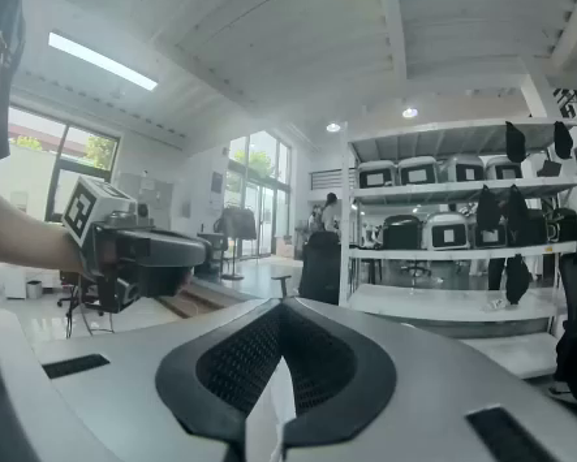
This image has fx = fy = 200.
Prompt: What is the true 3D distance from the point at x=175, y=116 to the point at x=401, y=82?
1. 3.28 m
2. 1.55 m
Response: 1

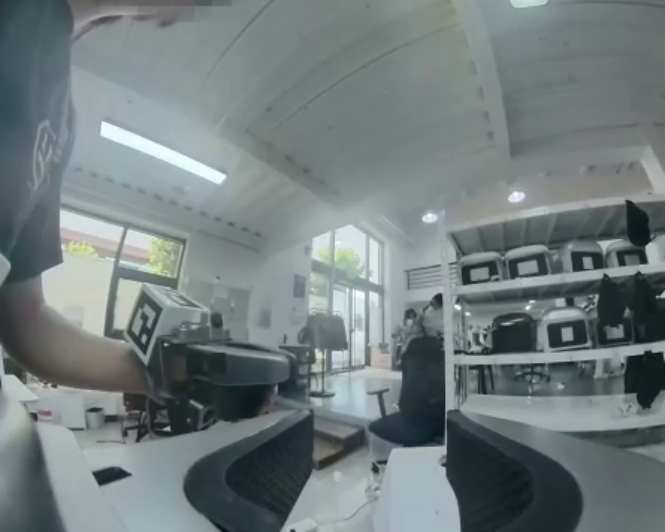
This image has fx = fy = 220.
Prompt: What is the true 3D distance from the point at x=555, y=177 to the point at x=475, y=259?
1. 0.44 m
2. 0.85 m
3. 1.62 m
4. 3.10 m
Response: 4

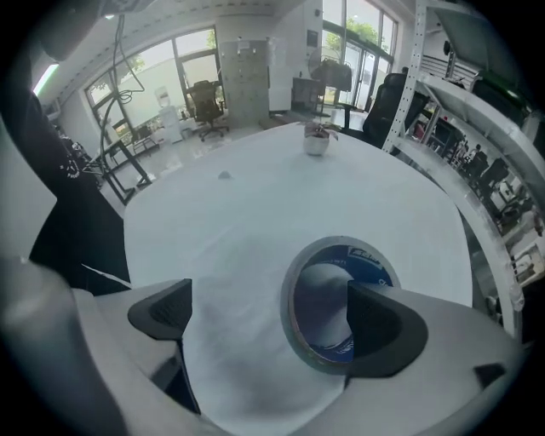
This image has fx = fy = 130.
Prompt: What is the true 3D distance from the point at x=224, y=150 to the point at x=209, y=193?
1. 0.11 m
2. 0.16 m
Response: 2

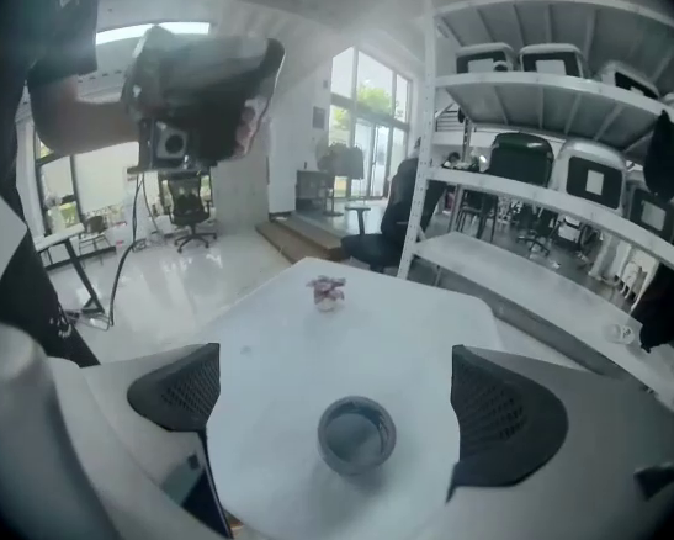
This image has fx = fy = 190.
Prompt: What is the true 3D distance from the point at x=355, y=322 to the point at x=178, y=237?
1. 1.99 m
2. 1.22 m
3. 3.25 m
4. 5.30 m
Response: 3

